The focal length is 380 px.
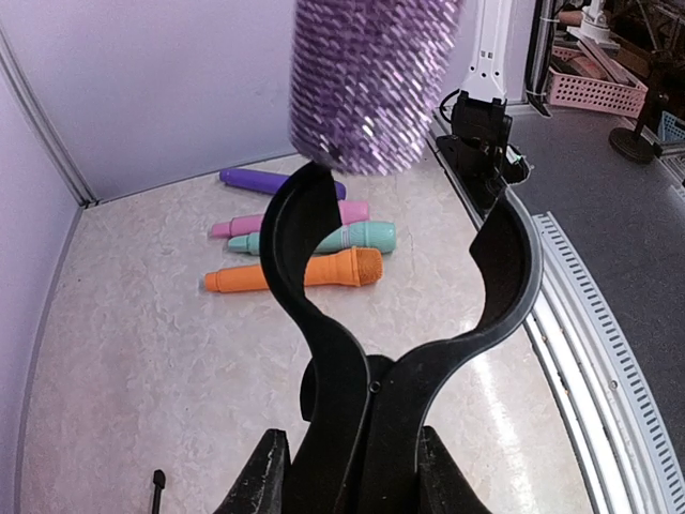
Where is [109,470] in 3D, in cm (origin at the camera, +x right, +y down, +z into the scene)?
(-28.2, 25.7, 34.6)

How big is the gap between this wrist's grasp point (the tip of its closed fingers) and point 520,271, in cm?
6.7

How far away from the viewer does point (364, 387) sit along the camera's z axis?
0.080 metres

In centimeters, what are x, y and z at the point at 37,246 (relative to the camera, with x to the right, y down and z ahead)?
(-56.0, -2.0, 53.7)

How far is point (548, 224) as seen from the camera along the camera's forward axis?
1.690 feet

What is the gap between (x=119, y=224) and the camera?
2.017 feet

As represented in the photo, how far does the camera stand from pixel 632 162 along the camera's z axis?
23.39 inches

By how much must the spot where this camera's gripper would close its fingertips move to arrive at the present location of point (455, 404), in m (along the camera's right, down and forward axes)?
(0.120, 0.107, 0.282)

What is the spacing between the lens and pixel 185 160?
725mm

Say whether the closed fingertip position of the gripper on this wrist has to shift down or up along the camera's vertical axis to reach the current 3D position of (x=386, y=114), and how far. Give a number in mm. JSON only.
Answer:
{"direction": "up", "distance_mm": 84}

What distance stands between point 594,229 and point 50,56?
3.198 feet

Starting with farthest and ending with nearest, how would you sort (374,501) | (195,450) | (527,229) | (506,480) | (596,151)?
(596,151) > (195,450) > (506,480) > (527,229) > (374,501)

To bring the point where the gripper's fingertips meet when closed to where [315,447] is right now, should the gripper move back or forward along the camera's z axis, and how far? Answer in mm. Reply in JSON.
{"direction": "back", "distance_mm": 21}

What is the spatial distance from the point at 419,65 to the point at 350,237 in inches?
16.19

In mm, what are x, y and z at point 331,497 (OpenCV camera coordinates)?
(-2, 48, 66)

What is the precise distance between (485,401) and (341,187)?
1.226ft

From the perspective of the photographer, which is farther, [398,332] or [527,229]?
[398,332]

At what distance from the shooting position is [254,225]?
0.532 meters

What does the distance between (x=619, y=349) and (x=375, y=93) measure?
477 mm

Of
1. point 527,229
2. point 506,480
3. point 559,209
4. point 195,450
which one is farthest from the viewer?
point 559,209

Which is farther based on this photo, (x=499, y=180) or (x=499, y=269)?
(x=499, y=180)

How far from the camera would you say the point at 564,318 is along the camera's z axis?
16.47 inches

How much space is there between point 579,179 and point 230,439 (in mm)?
668

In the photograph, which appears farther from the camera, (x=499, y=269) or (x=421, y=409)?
(x=499, y=269)

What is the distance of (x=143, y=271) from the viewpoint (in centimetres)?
53.6

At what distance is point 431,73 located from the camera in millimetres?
80

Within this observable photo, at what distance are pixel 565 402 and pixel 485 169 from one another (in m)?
0.364
